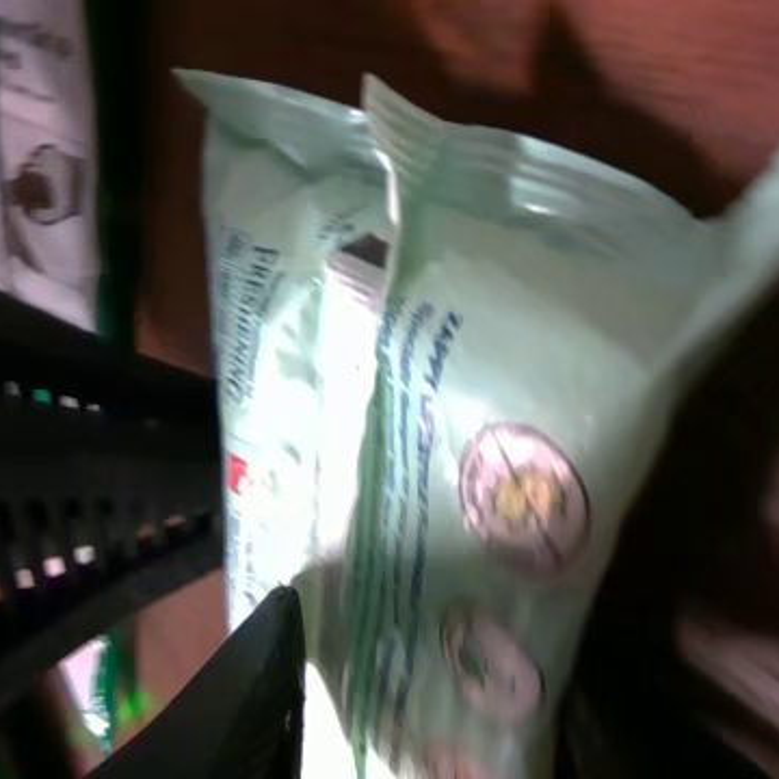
Query: To aim at the pale green wipes pack, must I shift up or down in what my camera sees?
Result: up
